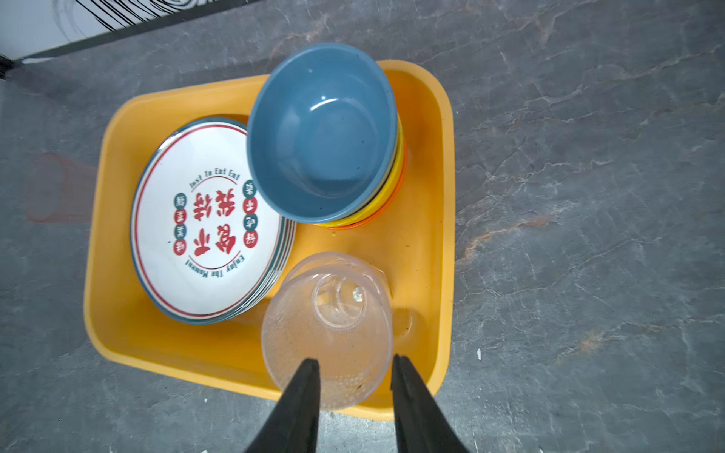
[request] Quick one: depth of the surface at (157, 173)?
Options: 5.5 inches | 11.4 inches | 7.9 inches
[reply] 11.4 inches
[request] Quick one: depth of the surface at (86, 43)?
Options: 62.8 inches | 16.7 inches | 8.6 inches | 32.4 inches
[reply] 16.7 inches
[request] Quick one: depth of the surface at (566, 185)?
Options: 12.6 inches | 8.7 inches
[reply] 8.7 inches
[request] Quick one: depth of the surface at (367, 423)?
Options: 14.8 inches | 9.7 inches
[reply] 9.7 inches
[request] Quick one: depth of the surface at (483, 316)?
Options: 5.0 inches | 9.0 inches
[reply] 9.0 inches
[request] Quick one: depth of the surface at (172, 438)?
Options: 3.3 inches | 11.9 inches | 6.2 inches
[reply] 11.9 inches
